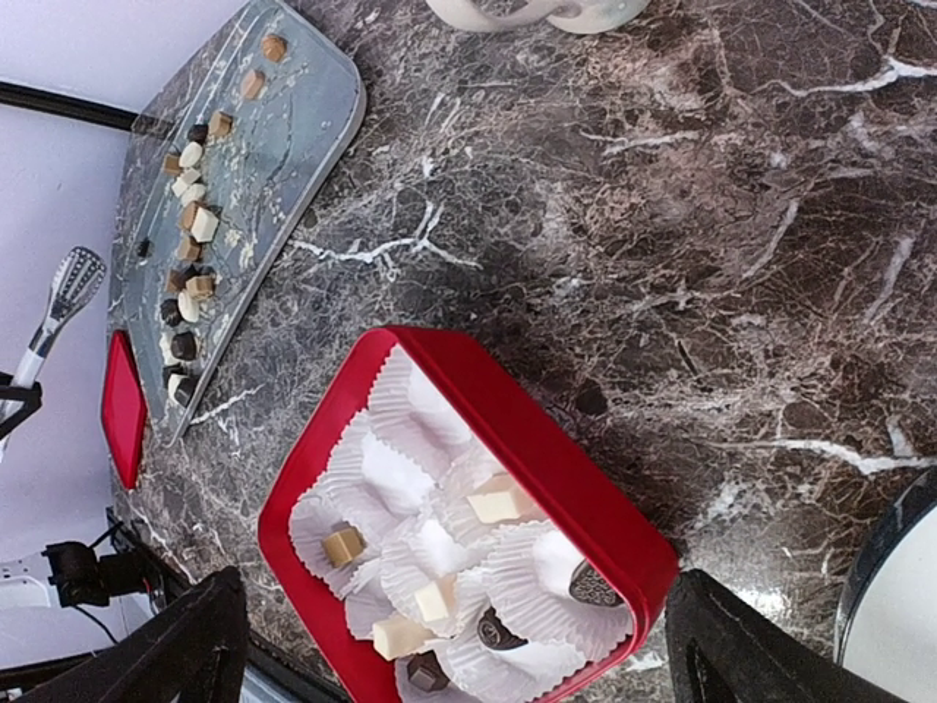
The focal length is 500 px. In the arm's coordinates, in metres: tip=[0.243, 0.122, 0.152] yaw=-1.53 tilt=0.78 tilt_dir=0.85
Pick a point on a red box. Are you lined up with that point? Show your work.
Red box: at (622, 545)
Spot straight below the gripper: (644, 482)
Offset right in the picture ≈ 0.002 m
Offset up in the picture ≈ -0.017 m
Picture right, in the arm's axes = (cos(yaw), sin(yaw)) = (cos(-1.53), sin(-1.53)) = (0.041, -0.999)
Picture up, in the arm's axes = (-sin(yaw), cos(yaw)) = (0.999, 0.041)
Move = offset right × picture right + offset up × picture up = 0.002 × (0.041, -0.999) + (-0.017) × (0.999, 0.041) = (-0.017, -0.003) m
Target = tip + move = (0.243, 0.122) + (-0.017, -0.003) = (0.226, 0.119) m
Distance to move = √((-0.017)² + (-0.003)²) = 0.017 m
Lined up (within 0.02 m)? 0.017 < 0.02, so yes
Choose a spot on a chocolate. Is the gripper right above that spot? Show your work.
Chocolate: at (495, 636)
Spot straight below the gripper: (644, 482)
Offset right in the picture ≈ -0.069 m
Offset up in the picture ≈ -0.086 m
Picture right, in the arm's axes = (cos(yaw), sin(yaw)) = (cos(-1.53), sin(-1.53)) = (0.041, -0.999)
Picture up, in the arm's axes = (-sin(yaw), cos(yaw)) = (0.999, 0.041)
Move = offset right × picture right + offset up × picture up = -0.069 × (0.041, -0.999) + (-0.086) × (0.999, 0.041) = (-0.089, 0.065) m
Target = tip + move = (0.243, 0.122) + (-0.089, 0.065) = (0.154, 0.187) m
Distance to move = √((-0.089)² + 0.065²) = 0.110 m
Lined up (within 0.02 m)? 0.110 ≥ 0.02, so no
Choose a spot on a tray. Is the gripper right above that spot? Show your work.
Tray: at (265, 172)
Spot straight below the gripper: (644, 482)
Offset right in the picture ≈ -0.299 m
Offset up in the picture ≈ 0.226 m
Picture right, in the arm's axes = (cos(yaw), sin(yaw)) = (cos(-1.53), sin(-1.53)) = (0.041, -0.999)
Picture up, in the arm's axes = (-sin(yaw), cos(yaw)) = (0.999, 0.041)
Move = offset right × picture right + offset up × picture up = -0.299 × (0.041, -0.999) + 0.226 × (0.999, 0.041) = (0.214, 0.308) m
Target = tip + move = (0.243, 0.122) + (0.214, 0.308) = (0.457, 0.430) m
Distance to move = √(0.214² + 0.308²) = 0.375 m
Lined up (within 0.02 m)? 0.375 ≥ 0.02, so no
